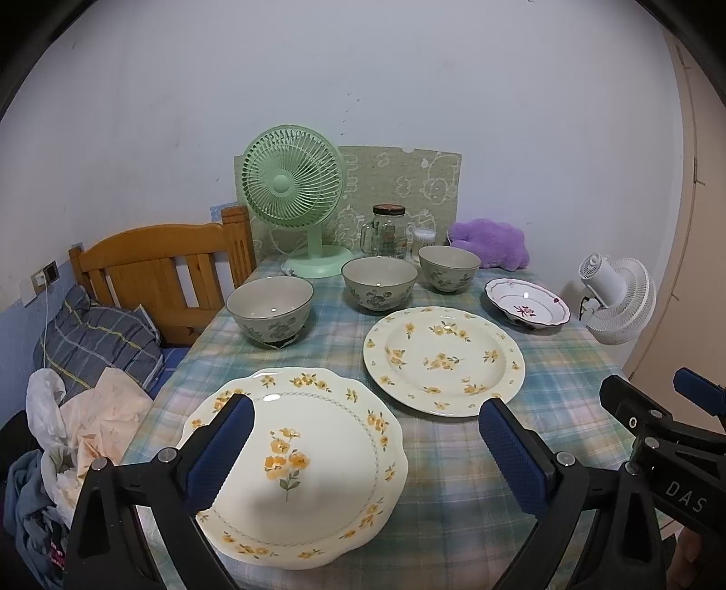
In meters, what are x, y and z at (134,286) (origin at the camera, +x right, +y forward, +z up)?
(-0.854, 0.761, 0.111)

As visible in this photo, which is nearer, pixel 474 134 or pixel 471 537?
pixel 471 537

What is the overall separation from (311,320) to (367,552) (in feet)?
1.151

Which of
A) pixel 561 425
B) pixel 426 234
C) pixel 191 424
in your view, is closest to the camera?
pixel 191 424

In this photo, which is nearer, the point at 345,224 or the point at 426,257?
the point at 426,257

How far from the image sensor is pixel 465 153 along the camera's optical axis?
0.594m

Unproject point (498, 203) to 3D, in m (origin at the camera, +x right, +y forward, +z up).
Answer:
(0.365, 0.659, 0.309)

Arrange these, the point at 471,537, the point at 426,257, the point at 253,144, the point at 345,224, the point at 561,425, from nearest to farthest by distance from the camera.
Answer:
the point at 471,537, the point at 561,425, the point at 253,144, the point at 426,257, the point at 345,224

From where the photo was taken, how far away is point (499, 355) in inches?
13.26

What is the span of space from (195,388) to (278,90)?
0.693 meters

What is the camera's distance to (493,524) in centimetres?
17.4

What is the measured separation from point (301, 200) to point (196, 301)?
59.4 centimetres

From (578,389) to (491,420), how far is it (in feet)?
1.094

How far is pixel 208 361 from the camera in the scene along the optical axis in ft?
1.158

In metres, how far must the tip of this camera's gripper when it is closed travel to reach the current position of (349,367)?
0.228

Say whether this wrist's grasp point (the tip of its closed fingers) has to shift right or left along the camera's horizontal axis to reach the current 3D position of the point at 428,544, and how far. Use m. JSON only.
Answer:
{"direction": "right", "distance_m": 0.051}

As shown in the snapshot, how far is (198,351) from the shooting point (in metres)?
0.369

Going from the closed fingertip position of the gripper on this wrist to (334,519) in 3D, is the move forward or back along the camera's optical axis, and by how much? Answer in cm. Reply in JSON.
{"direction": "forward", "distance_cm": 4.8}

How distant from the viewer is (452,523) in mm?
182

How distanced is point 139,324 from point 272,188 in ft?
2.422

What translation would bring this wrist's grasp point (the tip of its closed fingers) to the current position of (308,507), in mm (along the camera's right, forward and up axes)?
(-48, 60, -126)

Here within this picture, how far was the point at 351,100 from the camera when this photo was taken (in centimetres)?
53.2

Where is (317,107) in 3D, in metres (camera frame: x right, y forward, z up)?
(-0.120, 0.540, 0.516)

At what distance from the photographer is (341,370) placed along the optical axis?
1.152ft

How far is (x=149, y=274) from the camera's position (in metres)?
0.742

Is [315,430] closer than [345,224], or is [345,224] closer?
[315,430]

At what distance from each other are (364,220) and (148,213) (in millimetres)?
711
